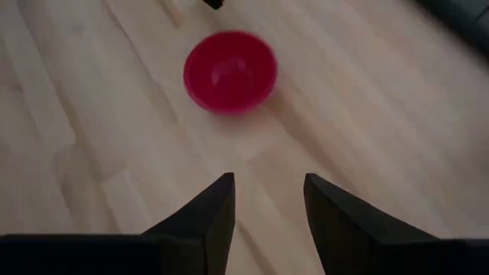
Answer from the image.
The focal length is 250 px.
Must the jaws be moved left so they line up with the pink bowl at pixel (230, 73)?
Yes.

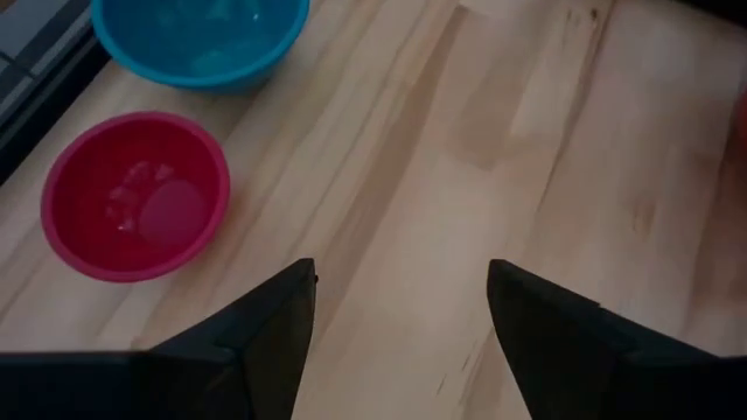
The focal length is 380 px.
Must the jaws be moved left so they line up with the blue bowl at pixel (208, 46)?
Yes.

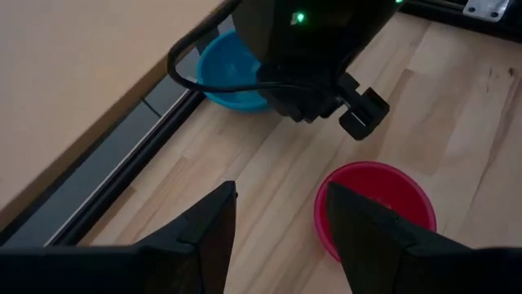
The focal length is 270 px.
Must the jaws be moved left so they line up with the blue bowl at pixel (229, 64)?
Yes.

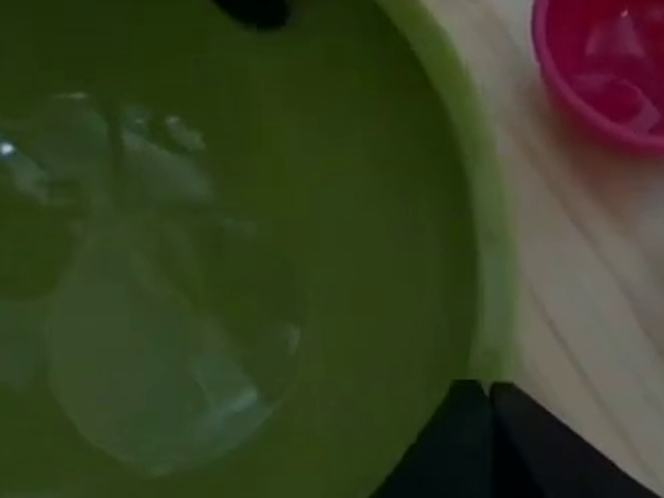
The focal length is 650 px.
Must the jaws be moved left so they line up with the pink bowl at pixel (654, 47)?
No.

